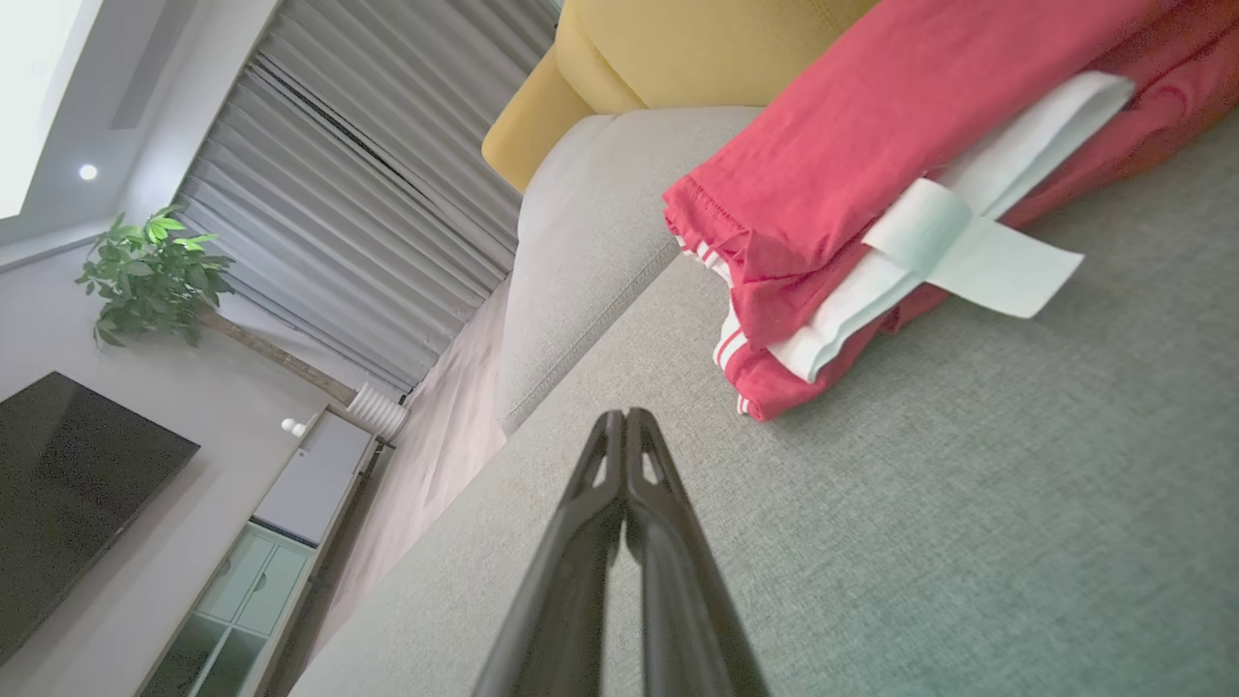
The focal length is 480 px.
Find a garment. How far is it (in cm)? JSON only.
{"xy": [870, 165], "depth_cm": 16.5}
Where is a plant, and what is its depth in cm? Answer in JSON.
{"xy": [155, 271], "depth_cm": 250.8}
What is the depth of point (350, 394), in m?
3.28
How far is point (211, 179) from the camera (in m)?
3.12
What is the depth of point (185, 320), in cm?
276.2
